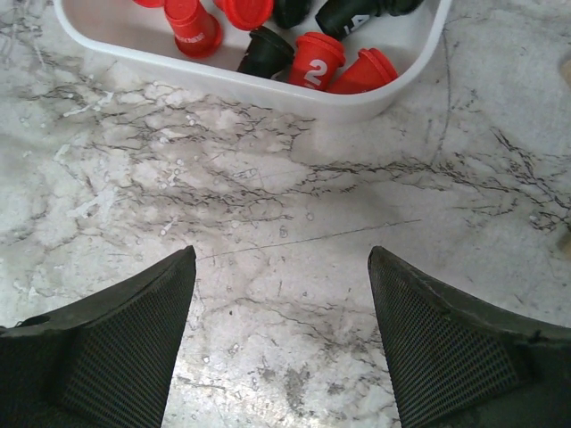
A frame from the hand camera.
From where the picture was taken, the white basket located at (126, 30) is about 28.0 cm away.
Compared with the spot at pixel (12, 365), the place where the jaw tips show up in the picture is higher.
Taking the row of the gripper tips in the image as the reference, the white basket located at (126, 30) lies above it.
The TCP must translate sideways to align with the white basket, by 12.5 cm left.
